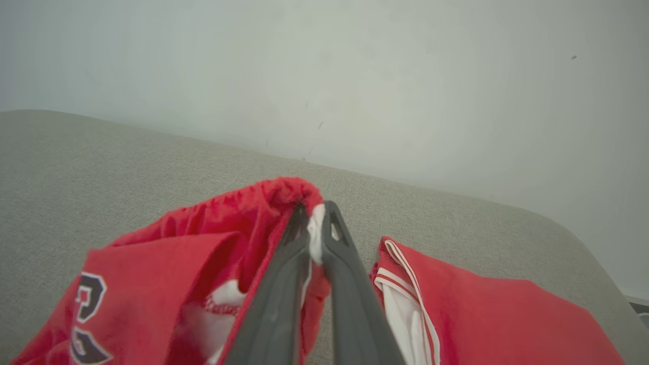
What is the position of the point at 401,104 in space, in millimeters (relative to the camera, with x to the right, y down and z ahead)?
(145, -140, 452)

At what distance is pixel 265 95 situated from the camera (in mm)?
497

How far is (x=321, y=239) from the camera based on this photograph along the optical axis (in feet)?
0.265

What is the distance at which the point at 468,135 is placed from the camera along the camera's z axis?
45.6cm

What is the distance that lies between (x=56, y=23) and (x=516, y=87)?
0.925 metres

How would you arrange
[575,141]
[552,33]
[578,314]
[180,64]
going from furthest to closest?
[180,64]
[575,141]
[552,33]
[578,314]

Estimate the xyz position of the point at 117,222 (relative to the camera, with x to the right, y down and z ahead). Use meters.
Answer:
(-0.197, 0.040, 0.234)

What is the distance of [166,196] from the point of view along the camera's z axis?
0.272m

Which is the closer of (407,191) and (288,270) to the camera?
(288,270)

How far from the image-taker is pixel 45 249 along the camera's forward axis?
0.203 m

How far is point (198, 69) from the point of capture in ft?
1.622

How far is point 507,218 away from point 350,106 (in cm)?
31.5

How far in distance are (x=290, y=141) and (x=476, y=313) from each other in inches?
17.70

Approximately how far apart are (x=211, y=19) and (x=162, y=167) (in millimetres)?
299

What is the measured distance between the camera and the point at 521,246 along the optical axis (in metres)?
0.295

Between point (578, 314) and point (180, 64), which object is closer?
point (578, 314)

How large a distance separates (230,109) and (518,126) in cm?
55.8

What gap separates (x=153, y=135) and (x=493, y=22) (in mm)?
555

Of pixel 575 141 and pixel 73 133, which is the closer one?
pixel 73 133

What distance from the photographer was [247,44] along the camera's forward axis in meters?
0.449

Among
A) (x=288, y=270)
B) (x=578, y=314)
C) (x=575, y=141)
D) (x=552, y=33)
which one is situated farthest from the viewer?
(x=575, y=141)

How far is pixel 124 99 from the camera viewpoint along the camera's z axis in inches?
22.61

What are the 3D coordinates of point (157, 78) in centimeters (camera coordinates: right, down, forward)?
(-35.3, -22.2, 52.5)
